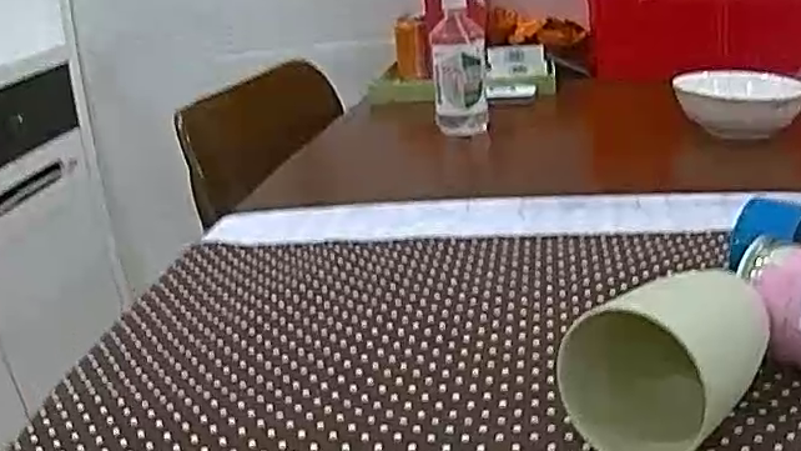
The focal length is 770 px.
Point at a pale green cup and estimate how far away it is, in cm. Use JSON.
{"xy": [655, 367], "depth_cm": 38.1}
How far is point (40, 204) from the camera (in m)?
1.334
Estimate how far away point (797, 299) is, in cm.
38.5
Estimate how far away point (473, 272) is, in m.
0.563
